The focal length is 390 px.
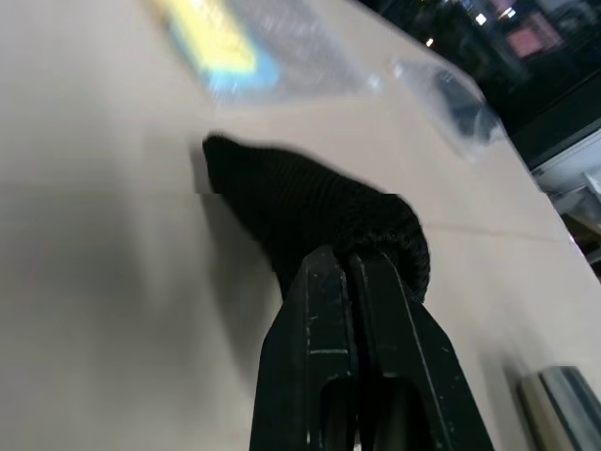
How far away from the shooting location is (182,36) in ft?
0.898

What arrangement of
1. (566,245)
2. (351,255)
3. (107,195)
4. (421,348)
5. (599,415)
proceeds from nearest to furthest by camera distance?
(421,348) < (351,255) < (107,195) < (599,415) < (566,245)

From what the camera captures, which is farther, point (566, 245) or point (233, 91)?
point (566, 245)

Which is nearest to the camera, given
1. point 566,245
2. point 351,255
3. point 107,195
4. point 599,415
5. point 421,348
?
point 421,348

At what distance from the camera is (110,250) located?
16.2 centimetres

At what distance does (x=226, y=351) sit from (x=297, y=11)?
0.396 meters

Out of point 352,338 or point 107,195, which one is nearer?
point 352,338

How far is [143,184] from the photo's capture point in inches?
7.52

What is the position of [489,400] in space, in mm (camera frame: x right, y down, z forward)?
(135, 125, 270)

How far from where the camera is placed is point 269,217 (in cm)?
13.8

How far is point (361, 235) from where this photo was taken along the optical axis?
9.2cm

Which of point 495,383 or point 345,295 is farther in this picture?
point 495,383

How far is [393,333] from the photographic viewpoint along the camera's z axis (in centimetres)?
6.2

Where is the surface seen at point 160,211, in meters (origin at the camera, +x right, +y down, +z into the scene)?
(-0.068, -0.007, 0.188)

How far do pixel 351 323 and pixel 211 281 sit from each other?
0.130m

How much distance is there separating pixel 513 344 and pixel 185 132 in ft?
1.043

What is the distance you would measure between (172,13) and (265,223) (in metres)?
0.221

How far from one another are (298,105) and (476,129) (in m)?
0.387

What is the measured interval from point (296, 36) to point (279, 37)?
0.031 metres

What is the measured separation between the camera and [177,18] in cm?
27.7

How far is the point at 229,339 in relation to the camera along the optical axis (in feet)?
0.566

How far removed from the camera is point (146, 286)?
163 millimetres

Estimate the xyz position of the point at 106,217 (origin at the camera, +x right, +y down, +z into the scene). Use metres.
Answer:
(-0.086, -0.003, 0.169)
